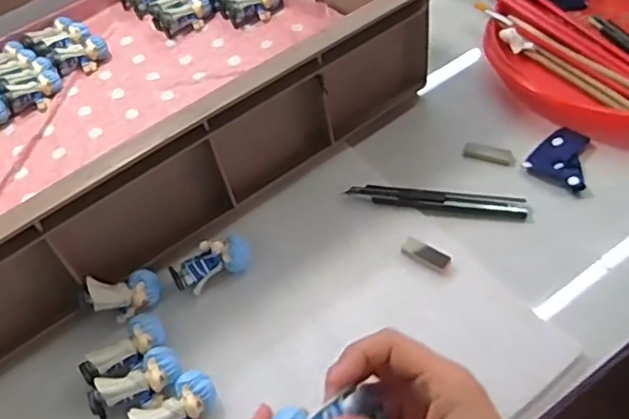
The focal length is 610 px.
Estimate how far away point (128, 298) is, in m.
0.449
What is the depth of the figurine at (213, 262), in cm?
46.9
